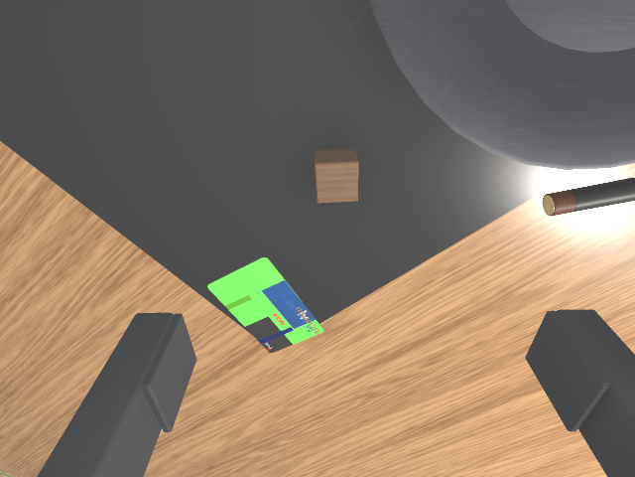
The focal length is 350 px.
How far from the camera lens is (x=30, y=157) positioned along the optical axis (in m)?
0.21

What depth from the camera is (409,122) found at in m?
0.20

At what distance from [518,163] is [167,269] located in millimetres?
245

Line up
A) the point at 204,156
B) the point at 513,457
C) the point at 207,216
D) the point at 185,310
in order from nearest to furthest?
the point at 204,156, the point at 207,216, the point at 185,310, the point at 513,457

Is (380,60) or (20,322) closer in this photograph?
(380,60)

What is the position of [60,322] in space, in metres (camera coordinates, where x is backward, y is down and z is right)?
(-0.283, 0.068, -0.209)

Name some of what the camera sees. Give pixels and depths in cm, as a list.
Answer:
- battery (589,197): 21.0 cm
- block (336,175): 19.0 cm
- card (266,305): 27.0 cm

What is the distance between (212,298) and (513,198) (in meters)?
0.22

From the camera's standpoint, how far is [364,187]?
21.9 cm

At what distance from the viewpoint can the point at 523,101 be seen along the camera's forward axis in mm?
180

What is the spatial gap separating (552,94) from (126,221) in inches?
10.30

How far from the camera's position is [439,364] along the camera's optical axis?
12.16 inches

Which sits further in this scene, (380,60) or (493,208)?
(493,208)

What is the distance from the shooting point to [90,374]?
31.7 cm

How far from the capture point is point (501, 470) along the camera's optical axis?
0.41m

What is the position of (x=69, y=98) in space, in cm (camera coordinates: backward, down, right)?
(-19.2, -7.7, -13.6)

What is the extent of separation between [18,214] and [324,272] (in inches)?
8.23

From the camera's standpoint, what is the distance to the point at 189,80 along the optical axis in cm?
18.7
